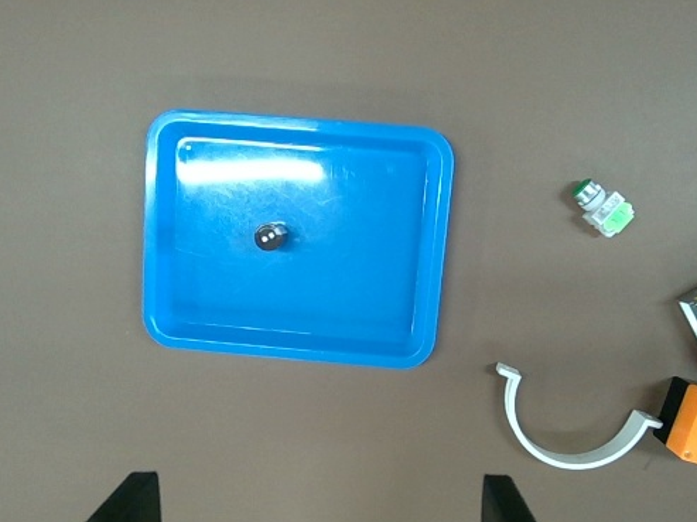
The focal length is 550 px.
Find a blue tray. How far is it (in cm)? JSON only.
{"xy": [296, 235], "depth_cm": 62.9}
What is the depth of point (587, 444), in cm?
65.6
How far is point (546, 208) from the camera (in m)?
0.613
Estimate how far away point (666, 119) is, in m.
0.592
